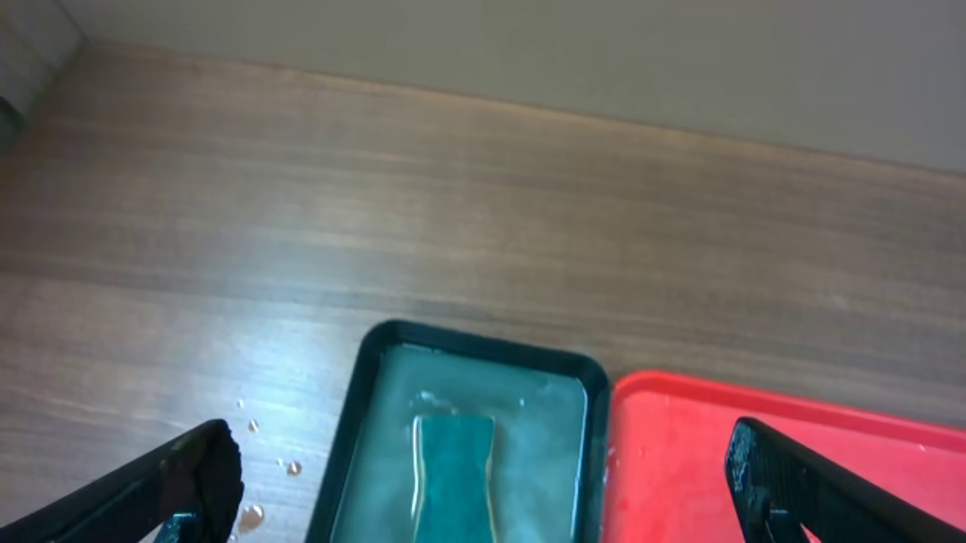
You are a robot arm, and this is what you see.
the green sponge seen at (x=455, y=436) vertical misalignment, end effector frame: down 7.3 inches
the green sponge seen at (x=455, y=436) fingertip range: 10.5 inches
